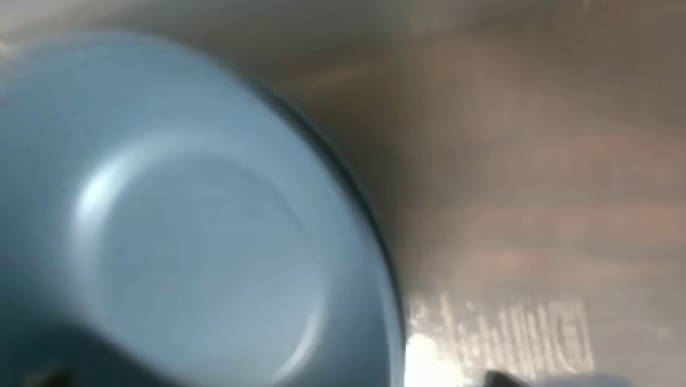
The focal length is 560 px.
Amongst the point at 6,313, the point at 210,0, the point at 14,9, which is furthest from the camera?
the point at 14,9

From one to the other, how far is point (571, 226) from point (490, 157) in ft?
0.118

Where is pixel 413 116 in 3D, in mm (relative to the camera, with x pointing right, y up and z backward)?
(25, 29, -216)

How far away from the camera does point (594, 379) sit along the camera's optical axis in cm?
20.6

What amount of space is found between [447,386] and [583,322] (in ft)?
0.177

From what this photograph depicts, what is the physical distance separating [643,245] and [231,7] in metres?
0.178

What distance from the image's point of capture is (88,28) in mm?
251

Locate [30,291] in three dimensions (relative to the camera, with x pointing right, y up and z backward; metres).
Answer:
(-0.126, -0.040, -0.210)

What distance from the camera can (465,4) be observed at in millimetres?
209

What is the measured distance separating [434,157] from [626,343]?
0.091 metres

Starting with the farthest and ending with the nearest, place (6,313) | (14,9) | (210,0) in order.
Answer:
1. (14,9)
2. (210,0)
3. (6,313)

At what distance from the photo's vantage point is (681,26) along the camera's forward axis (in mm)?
194

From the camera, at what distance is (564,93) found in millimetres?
203

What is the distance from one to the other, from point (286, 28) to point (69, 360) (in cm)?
16.2

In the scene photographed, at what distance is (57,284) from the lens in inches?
8.50

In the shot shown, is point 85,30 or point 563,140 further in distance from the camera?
point 85,30

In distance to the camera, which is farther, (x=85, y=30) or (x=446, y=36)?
(x=85, y=30)

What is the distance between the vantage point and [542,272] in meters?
0.208

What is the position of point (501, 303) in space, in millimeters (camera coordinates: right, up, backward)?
(57, -41, -213)

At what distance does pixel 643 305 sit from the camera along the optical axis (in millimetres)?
202

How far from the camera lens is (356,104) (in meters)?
0.221

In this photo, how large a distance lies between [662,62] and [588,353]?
0.101 meters
